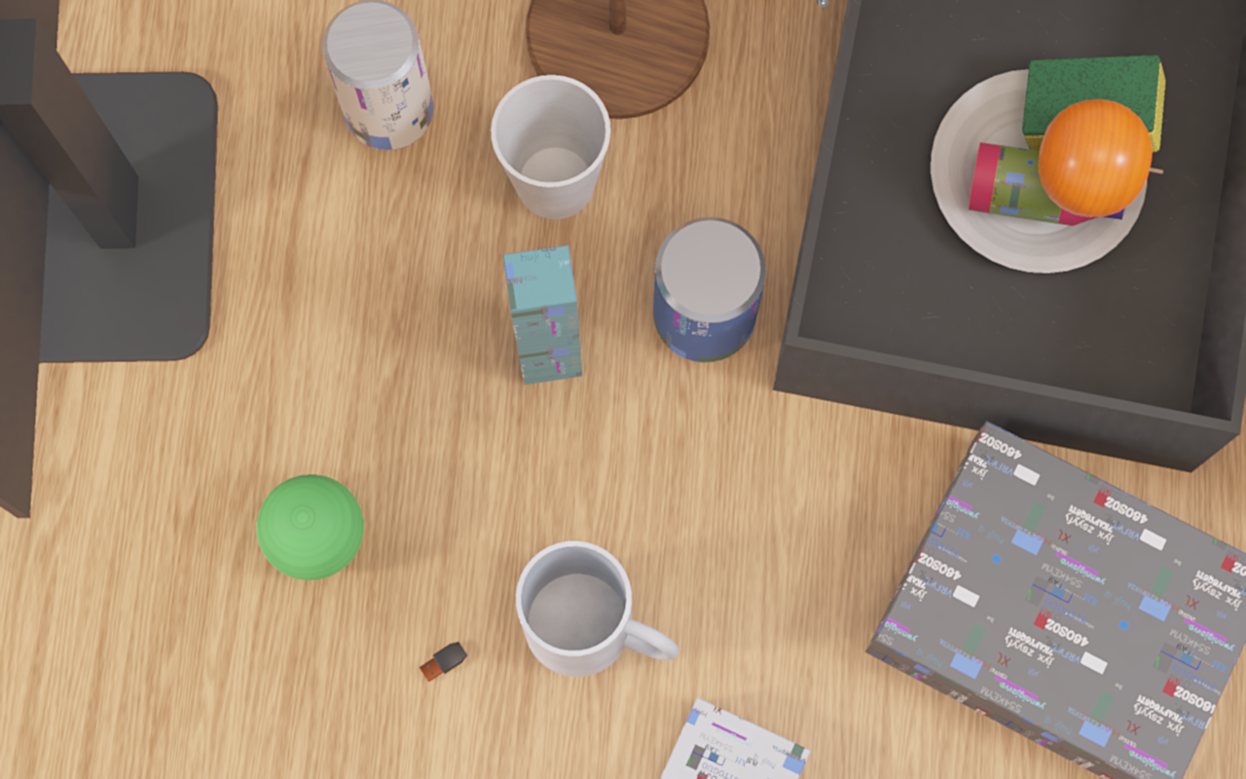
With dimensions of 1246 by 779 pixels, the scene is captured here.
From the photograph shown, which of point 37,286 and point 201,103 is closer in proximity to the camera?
point 37,286

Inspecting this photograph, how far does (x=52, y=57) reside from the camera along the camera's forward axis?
1273 millimetres

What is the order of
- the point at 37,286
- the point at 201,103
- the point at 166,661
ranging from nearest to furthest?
the point at 37,286, the point at 166,661, the point at 201,103

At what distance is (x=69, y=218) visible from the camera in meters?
1.493

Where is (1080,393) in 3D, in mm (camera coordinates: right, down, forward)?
(298, 3, 1346)

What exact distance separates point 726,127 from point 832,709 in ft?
1.413

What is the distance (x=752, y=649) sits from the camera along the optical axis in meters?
1.425

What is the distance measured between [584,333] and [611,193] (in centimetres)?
10.8

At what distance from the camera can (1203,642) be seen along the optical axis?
136.3cm

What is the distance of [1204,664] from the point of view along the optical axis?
1360mm

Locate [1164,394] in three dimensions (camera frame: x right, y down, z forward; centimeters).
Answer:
(38.4, 0.4, 146.7)

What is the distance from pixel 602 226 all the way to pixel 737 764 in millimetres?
400

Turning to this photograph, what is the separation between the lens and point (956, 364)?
1.473 meters

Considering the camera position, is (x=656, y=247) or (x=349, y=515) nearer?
(x=349, y=515)

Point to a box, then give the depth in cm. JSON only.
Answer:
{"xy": [544, 314], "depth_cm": 131.1}

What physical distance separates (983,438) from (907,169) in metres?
0.226

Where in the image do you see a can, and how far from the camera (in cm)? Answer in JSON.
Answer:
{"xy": [708, 288], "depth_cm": 137.5}

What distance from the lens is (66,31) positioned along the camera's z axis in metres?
1.540

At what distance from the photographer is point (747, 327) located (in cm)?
142.7
